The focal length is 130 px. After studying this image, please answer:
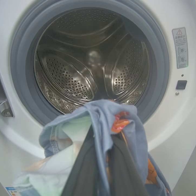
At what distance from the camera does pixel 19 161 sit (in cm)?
36.4

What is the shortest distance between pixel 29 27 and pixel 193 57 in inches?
12.59

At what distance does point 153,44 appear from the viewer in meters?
0.251

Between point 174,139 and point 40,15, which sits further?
point 174,139

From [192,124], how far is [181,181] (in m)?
0.372

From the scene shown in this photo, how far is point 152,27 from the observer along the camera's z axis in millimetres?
236

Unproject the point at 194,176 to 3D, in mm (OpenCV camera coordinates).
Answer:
(421, 346, 557)

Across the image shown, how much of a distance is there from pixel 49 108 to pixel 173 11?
349 mm

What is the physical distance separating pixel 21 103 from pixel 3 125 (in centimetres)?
7.4

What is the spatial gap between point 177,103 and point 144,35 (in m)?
0.184

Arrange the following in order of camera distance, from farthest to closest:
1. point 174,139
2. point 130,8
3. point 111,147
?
point 174,139
point 130,8
point 111,147

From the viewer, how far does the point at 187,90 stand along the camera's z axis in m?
0.298

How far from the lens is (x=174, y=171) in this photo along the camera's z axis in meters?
0.415

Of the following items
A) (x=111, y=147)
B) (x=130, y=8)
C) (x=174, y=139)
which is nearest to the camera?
(x=111, y=147)

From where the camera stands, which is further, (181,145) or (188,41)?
(181,145)

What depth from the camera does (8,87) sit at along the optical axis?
0.288m

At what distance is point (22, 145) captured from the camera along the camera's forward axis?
0.344 metres

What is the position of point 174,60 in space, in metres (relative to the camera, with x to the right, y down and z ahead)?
(0.160, -0.078, 0.268)

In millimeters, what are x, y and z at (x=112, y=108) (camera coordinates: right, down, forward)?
(10, 7, 90)

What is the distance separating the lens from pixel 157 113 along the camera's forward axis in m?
0.332

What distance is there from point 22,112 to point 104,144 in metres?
0.303

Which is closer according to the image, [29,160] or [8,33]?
[8,33]
